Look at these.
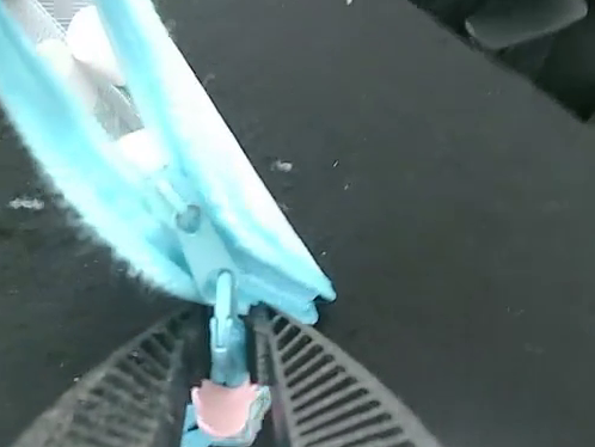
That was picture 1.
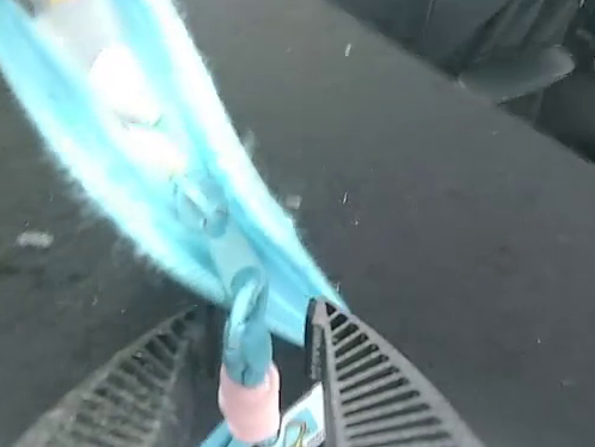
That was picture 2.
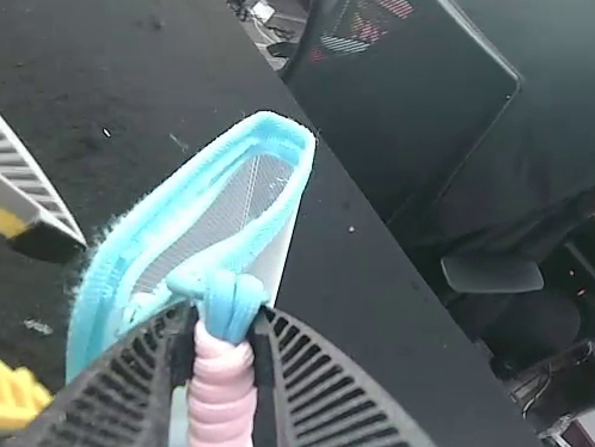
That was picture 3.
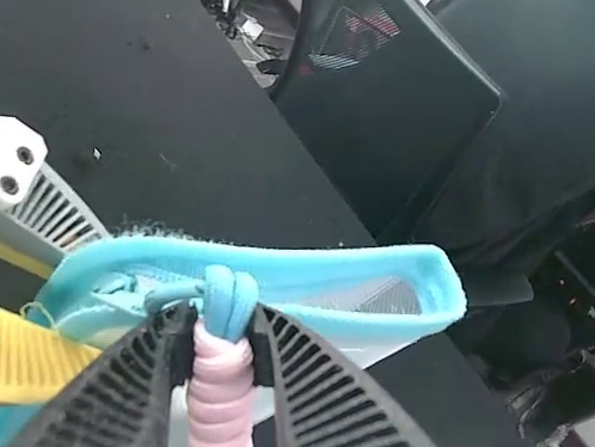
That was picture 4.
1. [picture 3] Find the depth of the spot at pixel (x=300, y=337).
11.5 centimeters
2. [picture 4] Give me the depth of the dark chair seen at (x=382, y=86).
69.2 centimeters
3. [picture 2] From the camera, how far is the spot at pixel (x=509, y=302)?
30.8 centimeters
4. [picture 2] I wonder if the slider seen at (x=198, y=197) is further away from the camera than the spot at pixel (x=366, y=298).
No
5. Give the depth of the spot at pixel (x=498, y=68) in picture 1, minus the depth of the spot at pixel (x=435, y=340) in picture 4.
-8.0 centimeters
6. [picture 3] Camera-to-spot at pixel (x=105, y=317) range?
13.7 centimeters
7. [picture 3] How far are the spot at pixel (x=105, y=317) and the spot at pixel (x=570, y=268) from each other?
154.5 centimeters
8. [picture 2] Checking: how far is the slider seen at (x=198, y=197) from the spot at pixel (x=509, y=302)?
22.6 centimeters
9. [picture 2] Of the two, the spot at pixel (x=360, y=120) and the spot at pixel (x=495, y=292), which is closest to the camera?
The spot at pixel (x=495, y=292)
